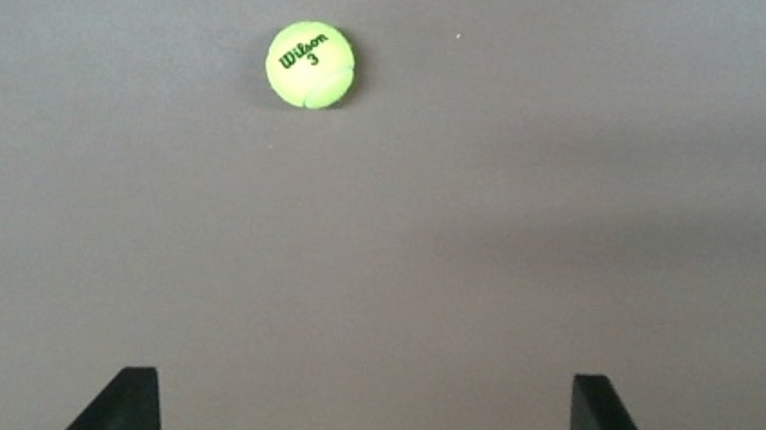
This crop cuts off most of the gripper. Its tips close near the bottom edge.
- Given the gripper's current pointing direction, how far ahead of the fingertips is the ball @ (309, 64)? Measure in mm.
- 375 mm in the pointing direction.
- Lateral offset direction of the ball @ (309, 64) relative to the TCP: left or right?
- Looks like left.
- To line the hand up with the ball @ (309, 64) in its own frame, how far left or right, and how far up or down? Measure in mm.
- Shift 66 mm to the left and 94 mm up.
